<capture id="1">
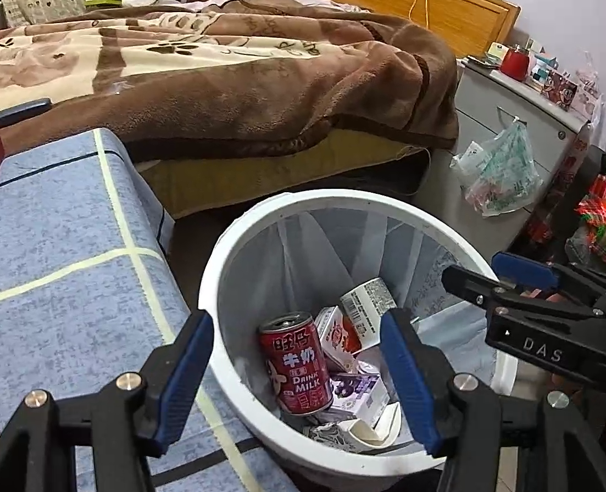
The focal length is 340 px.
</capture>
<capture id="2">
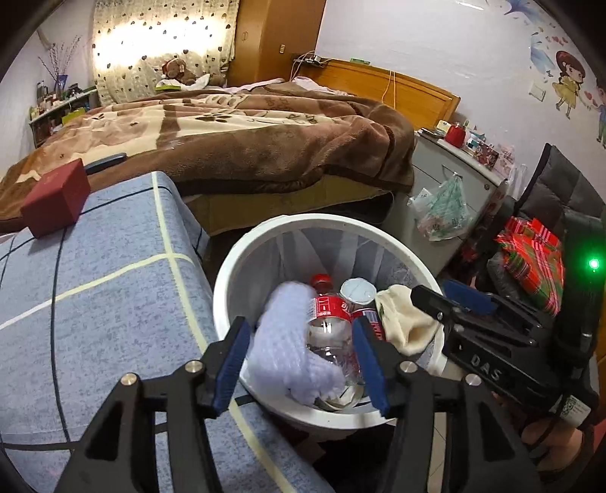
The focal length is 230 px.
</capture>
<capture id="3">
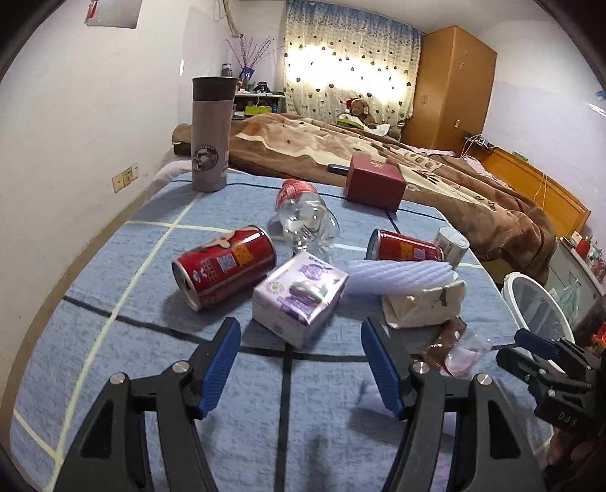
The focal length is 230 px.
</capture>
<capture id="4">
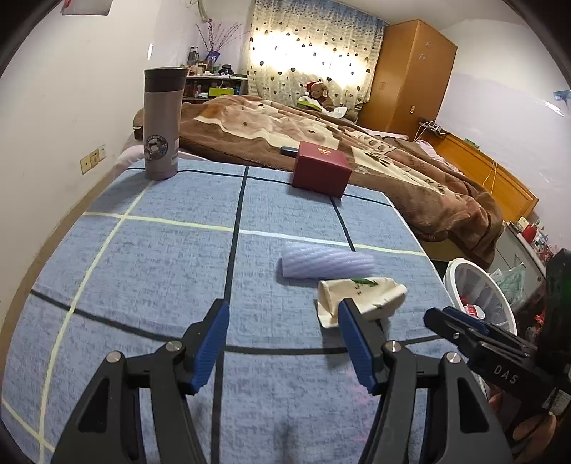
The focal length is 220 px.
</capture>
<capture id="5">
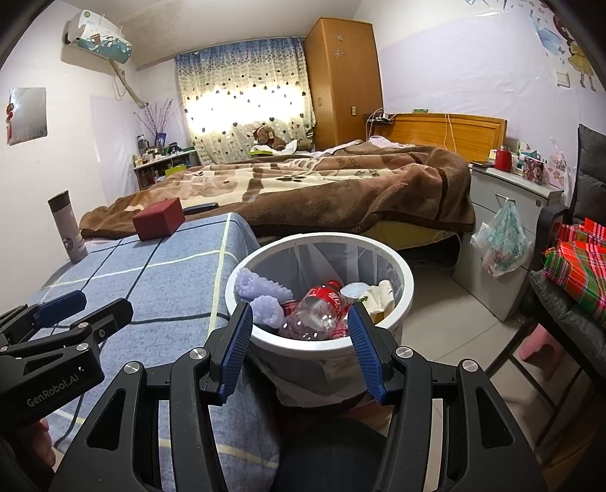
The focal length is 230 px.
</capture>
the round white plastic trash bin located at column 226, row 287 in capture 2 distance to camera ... 194 mm
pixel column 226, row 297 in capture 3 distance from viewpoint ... 190 mm
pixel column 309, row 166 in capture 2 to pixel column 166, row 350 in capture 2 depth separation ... 491 mm
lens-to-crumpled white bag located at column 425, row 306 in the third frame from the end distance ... 178 mm
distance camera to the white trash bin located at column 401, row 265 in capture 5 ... 282 mm
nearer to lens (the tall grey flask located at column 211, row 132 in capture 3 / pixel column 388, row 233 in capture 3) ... Pixel column 388, row 233 in capture 3
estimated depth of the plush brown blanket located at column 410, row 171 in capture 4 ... 953 mm
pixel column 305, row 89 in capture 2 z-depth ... 1281 mm
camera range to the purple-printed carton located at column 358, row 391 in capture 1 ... 281 mm
